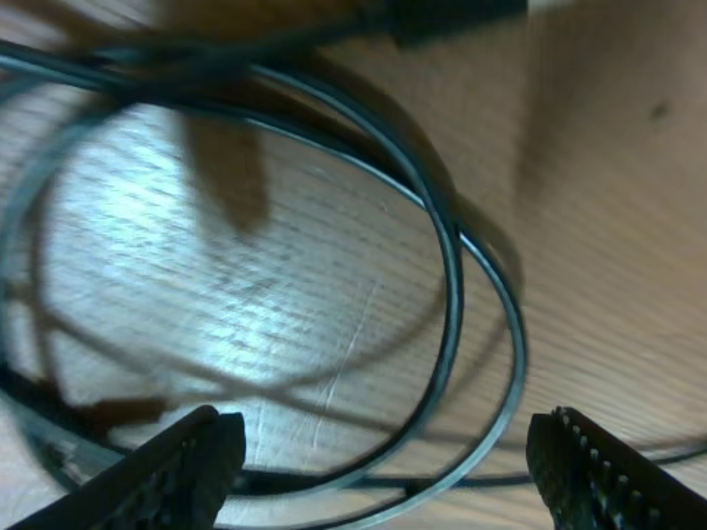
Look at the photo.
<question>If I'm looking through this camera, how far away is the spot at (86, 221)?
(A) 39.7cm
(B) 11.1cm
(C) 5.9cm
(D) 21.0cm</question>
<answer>B</answer>
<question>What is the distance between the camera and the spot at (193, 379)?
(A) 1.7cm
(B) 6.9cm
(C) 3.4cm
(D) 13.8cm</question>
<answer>D</answer>
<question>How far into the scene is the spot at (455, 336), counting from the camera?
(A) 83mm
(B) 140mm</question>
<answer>B</answer>
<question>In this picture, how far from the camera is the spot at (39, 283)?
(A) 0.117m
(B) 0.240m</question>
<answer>A</answer>
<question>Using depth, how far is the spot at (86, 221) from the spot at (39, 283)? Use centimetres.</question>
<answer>2.1cm</answer>
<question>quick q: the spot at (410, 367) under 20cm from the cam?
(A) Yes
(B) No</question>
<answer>A</answer>
